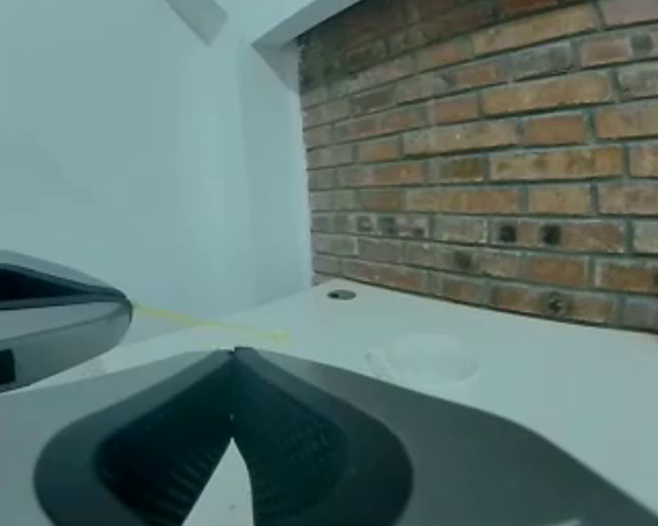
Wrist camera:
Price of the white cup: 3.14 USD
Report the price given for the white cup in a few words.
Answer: 3.14 USD
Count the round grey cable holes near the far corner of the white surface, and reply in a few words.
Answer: One hole
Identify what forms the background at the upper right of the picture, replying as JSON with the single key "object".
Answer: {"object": "brick wall"}
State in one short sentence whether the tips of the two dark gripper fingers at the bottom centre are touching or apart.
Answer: The tips of the two fingers are touching.
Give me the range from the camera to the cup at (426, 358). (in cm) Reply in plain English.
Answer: From where the picture was taken, the cup at (426, 358) is about 35.2cm away.
